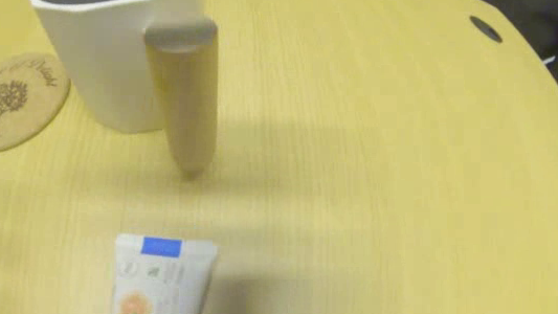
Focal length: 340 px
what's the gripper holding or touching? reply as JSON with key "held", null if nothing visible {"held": null}
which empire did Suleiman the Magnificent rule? The Ottoman Empire
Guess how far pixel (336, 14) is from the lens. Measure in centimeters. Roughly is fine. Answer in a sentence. From where the picture was taken, pixel (336, 14) is about 25cm away.
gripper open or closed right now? Can't tell, no gripper fingers clearly visible
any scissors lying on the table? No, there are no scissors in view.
